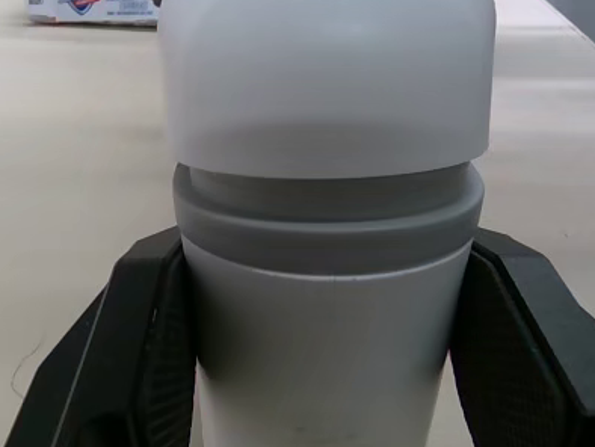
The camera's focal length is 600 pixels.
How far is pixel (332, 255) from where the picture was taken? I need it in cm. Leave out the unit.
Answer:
6.9
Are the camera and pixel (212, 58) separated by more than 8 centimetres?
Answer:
No
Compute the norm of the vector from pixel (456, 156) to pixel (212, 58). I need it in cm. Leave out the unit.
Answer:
3.0
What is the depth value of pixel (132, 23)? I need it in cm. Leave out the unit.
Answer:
39.5
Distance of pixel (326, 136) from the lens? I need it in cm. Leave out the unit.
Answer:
6.5
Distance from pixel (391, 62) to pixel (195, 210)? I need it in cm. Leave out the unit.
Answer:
2.9
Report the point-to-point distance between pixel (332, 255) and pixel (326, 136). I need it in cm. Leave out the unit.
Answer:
1.4
